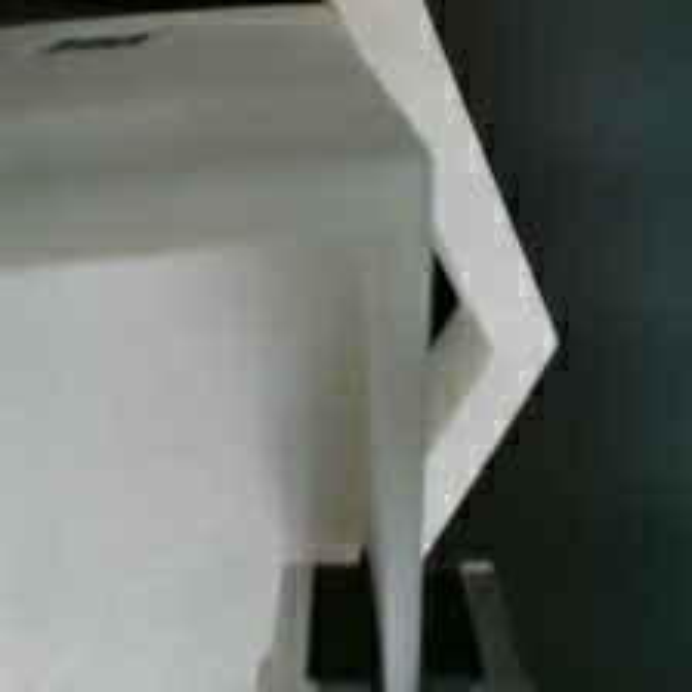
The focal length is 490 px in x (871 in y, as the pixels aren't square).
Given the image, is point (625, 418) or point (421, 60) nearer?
point (421, 60)

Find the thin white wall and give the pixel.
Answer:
(412, 464)

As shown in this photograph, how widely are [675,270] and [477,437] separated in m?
0.117

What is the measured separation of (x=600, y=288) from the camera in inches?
8.67

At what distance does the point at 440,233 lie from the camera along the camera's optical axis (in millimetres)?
165

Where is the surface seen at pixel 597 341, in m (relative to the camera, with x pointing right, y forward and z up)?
(0.114, 0.226, 0.000)

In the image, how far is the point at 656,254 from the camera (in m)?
0.224

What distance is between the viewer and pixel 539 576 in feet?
0.821

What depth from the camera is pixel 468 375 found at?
18.4 centimetres

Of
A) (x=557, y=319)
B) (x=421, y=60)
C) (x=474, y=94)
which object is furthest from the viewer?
(x=557, y=319)

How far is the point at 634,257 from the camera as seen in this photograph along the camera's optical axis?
0.725 ft

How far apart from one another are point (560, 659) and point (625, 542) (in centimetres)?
5.0

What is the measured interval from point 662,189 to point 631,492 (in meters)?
0.090

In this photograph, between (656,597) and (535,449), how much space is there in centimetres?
10.9

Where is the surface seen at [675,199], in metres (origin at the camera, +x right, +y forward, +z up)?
(0.145, 0.220, 0.036)

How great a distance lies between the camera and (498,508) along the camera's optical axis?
0.767 ft

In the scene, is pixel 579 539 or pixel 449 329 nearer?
pixel 449 329

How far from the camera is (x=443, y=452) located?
0.184 m
